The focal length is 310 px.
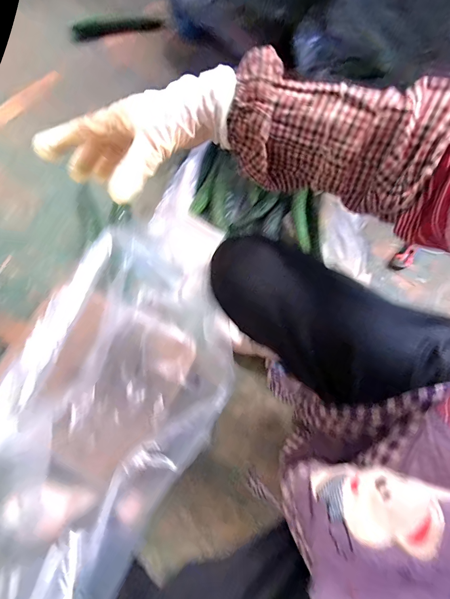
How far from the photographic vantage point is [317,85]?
0.254 meters

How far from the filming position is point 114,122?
0.890 feet

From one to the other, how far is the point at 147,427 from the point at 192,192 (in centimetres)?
56.7

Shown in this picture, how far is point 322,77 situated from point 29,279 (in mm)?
865

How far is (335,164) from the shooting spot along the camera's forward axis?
0.260 m

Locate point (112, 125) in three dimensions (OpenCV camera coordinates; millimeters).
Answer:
(-98, -153, 272)

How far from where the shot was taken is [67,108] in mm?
967

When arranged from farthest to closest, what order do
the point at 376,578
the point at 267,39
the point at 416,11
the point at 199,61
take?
the point at 199,61 → the point at 267,39 → the point at 416,11 → the point at 376,578

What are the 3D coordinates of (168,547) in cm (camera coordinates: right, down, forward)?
(-11.2, 49.5, 61.8)

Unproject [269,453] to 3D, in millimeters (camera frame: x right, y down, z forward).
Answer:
(96, 335, 676)

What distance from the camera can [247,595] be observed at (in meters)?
0.318

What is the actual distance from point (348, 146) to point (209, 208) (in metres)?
0.605

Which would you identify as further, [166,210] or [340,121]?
[166,210]

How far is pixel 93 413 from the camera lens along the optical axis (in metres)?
0.550

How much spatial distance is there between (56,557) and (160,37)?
1.351 meters

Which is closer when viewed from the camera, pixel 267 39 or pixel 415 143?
pixel 415 143

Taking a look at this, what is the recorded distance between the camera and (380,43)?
0.570 m

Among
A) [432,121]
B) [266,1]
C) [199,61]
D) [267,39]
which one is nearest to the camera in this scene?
[432,121]

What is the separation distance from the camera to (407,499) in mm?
206

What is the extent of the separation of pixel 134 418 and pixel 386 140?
1.717 feet

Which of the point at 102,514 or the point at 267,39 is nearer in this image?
the point at 102,514

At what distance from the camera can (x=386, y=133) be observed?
23.4 centimetres

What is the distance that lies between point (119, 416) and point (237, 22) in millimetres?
935
